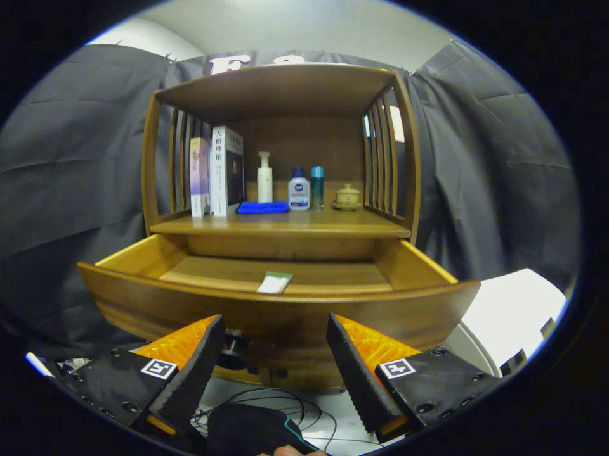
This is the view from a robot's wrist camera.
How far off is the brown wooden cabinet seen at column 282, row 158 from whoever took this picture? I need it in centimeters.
67.2
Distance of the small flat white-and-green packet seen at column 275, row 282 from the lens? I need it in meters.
0.382
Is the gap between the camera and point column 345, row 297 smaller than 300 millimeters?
Yes
